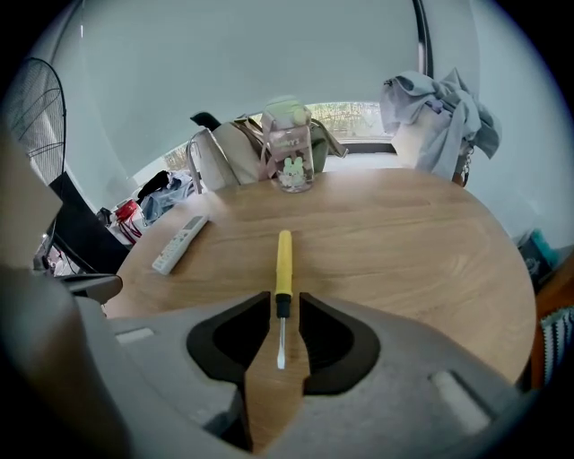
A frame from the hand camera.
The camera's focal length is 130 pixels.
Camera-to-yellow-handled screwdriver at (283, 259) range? 160 mm
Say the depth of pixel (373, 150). 535 mm
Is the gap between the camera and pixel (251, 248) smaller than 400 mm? yes
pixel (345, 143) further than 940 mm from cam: no
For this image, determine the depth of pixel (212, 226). 265 mm
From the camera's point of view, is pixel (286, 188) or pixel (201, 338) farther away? pixel (286, 188)
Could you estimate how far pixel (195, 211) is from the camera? 335 mm
